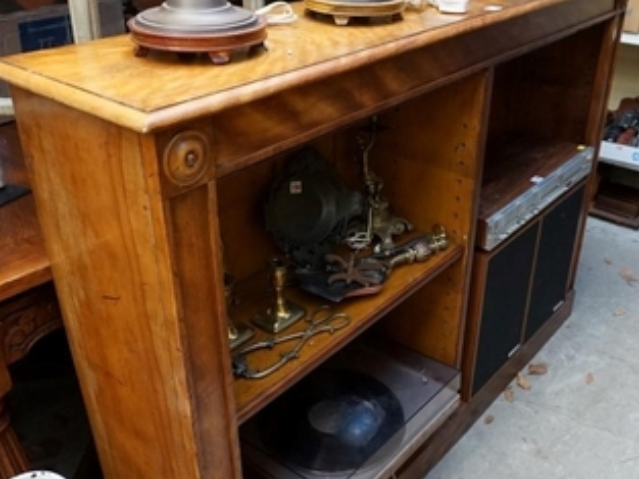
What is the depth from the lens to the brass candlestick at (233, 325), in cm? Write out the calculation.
Opposite edges: (227, 273), (234, 349)
Actual size across the view ≈ 15.1 cm
Apparent size = sqrt((234 - 227)^2 + (349 - 273)^2) = 76 px
Focal length ≈ 710 px
Distance = focal length * actual size / apparent size = 710 * 15.1 / 76 = 141.1 cm
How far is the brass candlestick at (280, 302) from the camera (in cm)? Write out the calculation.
Opposite edges: (282, 259), (259, 327)
Actual size across the view ≈ 15.0 cm
Apparent size = sqrt((282 - 259)^2 + (327 - 259)^2) = 72 px
Distance = focal length * actual size / apparent size = 710 * 15.0 / 72 = 147.9 cm
